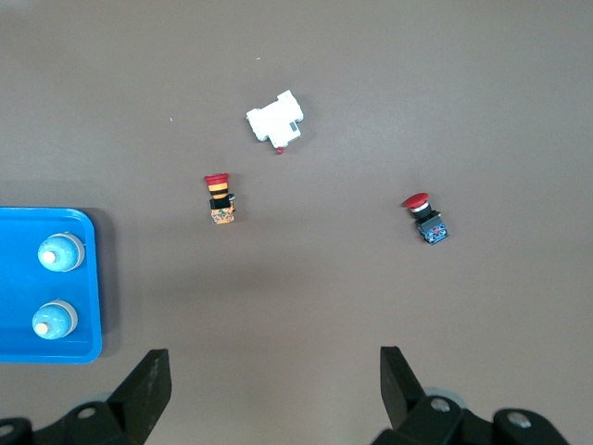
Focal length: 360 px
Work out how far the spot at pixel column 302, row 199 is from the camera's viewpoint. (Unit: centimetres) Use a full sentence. The camera is separated from the spot at pixel column 302, row 199 by 58.2 cm.
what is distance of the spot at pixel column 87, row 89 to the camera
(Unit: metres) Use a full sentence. The spot at pixel column 87, row 89 has a depth from the camera of 0.563 m.
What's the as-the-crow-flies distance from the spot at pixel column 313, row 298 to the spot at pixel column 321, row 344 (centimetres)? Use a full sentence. Measured in 3D, the distance from the spot at pixel column 313, row 298 to the spot at pixel column 321, row 344 is 8.3 cm.
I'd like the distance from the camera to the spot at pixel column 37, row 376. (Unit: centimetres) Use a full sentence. The depth of the spot at pixel column 37, row 376 is 63.9 cm.
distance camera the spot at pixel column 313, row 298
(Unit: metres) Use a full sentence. The z-distance from the camera to the spot at pixel column 313, row 298 is 0.606 m.
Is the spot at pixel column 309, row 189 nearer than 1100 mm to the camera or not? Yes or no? Yes.
